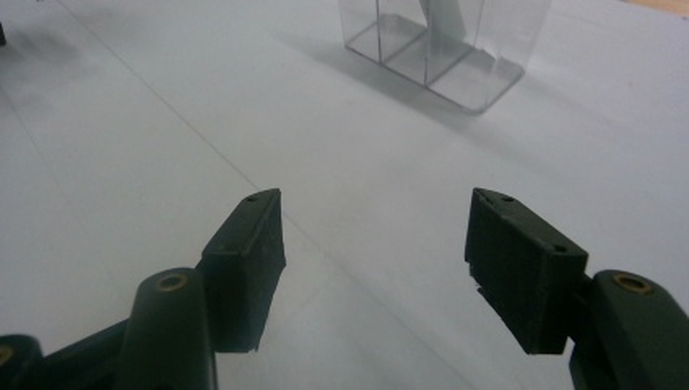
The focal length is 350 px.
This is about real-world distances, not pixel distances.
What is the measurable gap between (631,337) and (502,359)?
0.11m

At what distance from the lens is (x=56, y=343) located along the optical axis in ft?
0.58

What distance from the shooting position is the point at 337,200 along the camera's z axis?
0.20 m

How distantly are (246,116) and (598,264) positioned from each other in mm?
228

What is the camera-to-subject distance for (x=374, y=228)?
19.1cm

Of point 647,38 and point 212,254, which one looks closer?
point 212,254

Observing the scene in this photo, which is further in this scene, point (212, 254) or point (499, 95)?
point (499, 95)

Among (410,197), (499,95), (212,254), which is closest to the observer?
(212,254)

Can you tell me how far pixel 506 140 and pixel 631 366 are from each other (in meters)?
0.18

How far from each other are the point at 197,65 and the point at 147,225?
0.499 ft

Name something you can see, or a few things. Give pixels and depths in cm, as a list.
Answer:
- box (442, 41): 20.7 cm

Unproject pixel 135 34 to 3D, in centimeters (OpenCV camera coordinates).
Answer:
(-20.0, -15.4, 33.7)

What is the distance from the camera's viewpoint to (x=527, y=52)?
22.1cm

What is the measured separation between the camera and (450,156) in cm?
21.0

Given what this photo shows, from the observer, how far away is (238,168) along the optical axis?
22.7 centimetres

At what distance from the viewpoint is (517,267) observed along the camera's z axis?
7.8 centimetres

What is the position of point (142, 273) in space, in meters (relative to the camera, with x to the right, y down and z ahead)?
(-0.111, 0.044, 0.193)

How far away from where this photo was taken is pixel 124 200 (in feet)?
0.73
